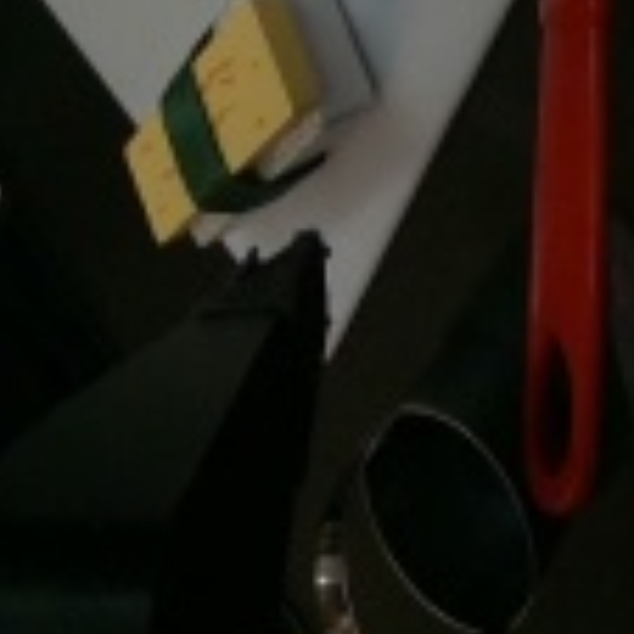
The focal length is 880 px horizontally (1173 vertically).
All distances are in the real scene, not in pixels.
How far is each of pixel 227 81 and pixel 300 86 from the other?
0.021 metres

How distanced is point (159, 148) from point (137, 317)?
0.119m

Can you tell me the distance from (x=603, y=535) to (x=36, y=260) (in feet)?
0.882

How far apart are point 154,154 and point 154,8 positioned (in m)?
0.052

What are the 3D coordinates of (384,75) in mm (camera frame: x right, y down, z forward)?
(18, -49, 233)

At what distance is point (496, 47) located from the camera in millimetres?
206

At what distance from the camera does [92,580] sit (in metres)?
0.076

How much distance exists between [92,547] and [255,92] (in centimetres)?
15.8

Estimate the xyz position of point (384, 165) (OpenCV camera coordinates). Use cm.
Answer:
(1.9, -3.2, 24.4)

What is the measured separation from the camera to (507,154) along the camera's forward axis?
0.216 m

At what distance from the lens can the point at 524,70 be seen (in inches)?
8.00

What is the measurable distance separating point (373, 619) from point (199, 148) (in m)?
0.102

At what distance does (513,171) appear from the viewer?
0.216 meters

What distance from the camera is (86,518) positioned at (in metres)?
0.079

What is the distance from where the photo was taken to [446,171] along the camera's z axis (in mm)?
230

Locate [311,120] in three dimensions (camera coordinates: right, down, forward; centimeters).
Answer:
(-0.1, -3.8, 22.6)

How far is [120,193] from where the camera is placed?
0.342m

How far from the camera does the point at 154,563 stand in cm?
7.5
